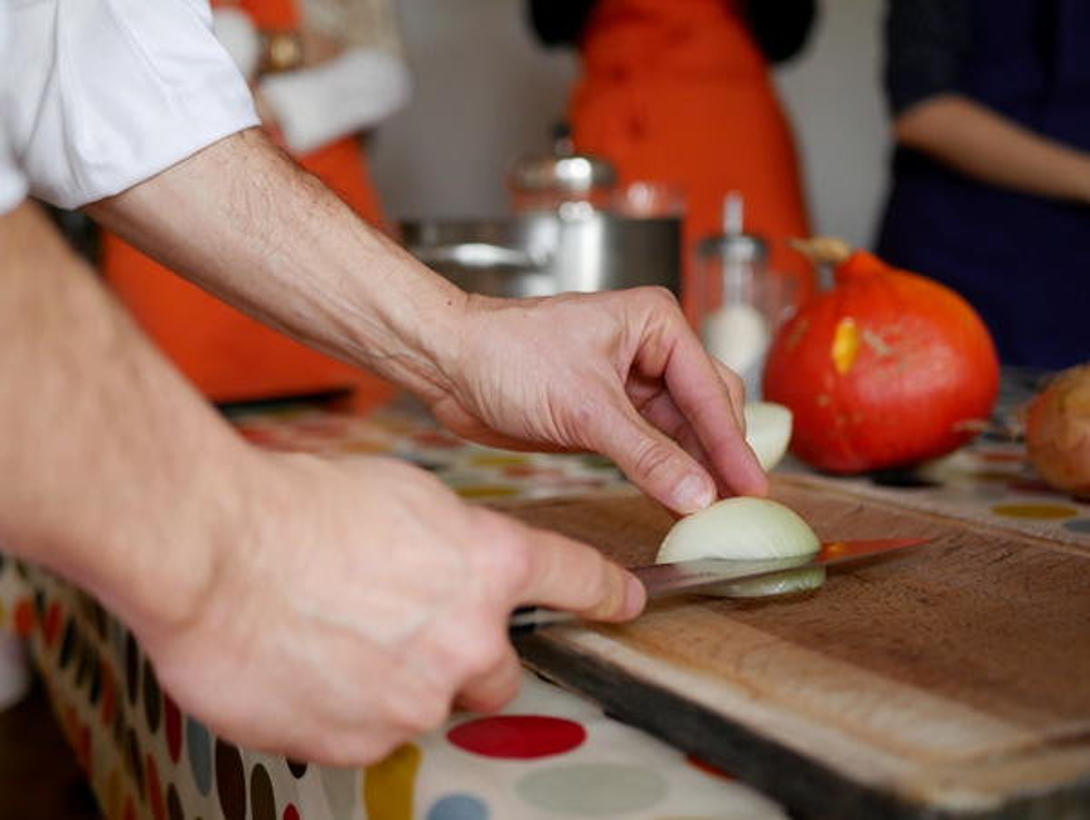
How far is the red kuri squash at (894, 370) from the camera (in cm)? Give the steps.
Edges: (764, 367), (998, 367)
True size ≈ 17.8 cm
Apparent size = 998 - 764 = 234 px
Focal length ≈ 1100 px
Depth = focal length · true size / apparent size = 1100 · 17.8 / 234 = 83.7 cm
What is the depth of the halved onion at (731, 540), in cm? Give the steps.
Edges: (659, 547), (821, 547)
True size ≈ 8.1 cm
Apparent size = 821 - 659 = 162 px
Depth = focal length · true size / apparent size = 1100 · 8.1 / 162 = 55.0 cm
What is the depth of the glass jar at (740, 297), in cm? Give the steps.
Edges: (740, 194), (747, 400)
True size ≈ 23.4 cm
Apparent size = √((747 - 740)² + (400 - 194)²) = 206 px
Depth = focal length · true size / apparent size = 1100 · 23.4 / 206 = 125.0 cm
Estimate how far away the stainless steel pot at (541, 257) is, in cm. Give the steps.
Edges: (404, 246), (680, 243)
True size ≈ 25.6 cm
Apparent size = √((680 - 404)² + (246 - 243)²) = 276 px
Depth = focal length · true size / apparent size = 1100 · 25.6 / 276 = 102.0 cm
